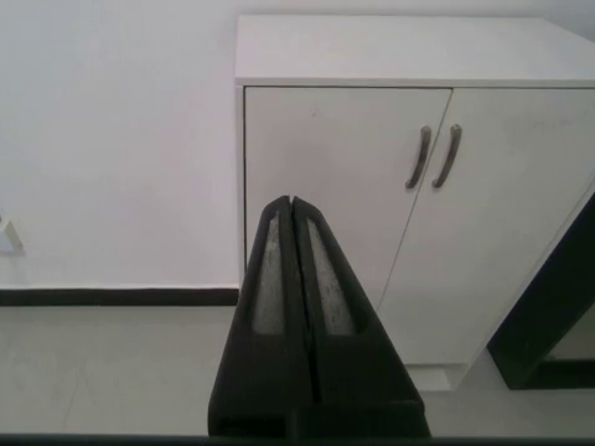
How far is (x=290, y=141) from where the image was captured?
549mm

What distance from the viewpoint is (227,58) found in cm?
76.4

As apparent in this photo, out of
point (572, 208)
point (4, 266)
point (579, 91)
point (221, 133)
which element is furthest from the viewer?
point (4, 266)

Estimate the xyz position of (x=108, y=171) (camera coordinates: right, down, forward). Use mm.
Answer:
(-432, -118, 895)

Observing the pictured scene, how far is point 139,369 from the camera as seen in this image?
3.479 feet

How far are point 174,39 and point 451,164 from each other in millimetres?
531

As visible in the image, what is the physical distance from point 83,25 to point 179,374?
85.0 centimetres

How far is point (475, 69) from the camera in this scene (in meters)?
0.545

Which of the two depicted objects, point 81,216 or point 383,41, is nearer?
point 383,41

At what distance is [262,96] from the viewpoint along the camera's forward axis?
1.646 ft

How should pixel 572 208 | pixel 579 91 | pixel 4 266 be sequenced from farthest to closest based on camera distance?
1. pixel 4 266
2. pixel 572 208
3. pixel 579 91

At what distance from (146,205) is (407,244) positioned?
0.612 metres

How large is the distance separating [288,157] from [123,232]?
63.6 centimetres

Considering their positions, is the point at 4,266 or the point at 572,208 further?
the point at 4,266

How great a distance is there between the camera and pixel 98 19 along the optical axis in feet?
2.287

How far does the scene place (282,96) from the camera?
50.6cm

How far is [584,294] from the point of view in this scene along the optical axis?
0.873 meters

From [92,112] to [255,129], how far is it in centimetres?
47.0

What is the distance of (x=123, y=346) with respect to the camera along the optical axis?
1.102 m

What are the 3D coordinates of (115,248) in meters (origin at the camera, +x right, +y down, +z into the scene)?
(-0.486, 0.068, 1.048)

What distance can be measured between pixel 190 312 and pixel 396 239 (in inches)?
28.83

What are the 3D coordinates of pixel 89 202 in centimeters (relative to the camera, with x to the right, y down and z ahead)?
(-50.3, -5.0, 94.3)
